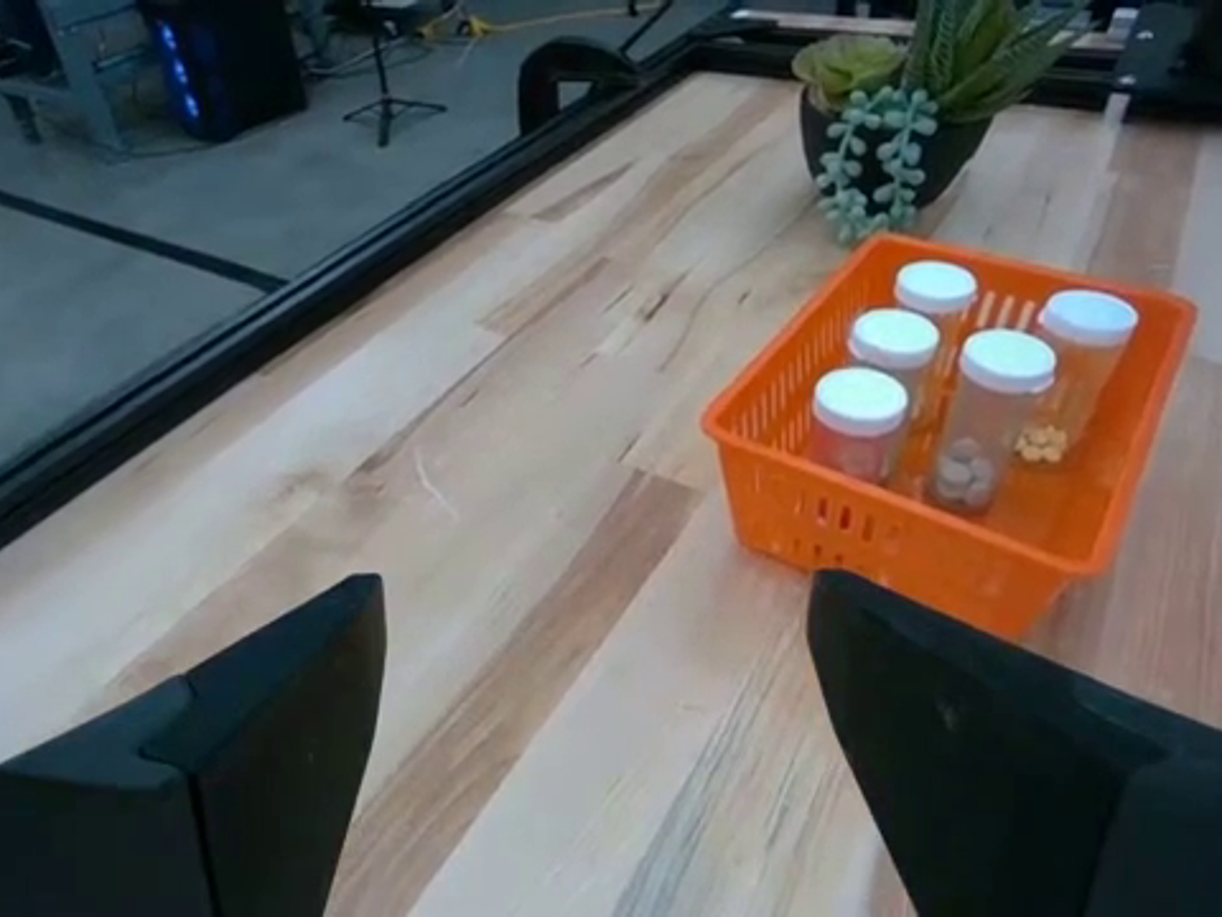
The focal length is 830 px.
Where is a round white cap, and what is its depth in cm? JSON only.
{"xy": [935, 291], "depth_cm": 28.9}
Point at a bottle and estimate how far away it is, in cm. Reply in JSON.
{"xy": [1009, 360], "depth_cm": 25.3}
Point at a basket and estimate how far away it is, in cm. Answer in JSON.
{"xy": [991, 569], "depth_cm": 21.7}
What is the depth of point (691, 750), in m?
0.236
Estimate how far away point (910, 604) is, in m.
0.092
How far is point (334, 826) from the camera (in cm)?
8.7
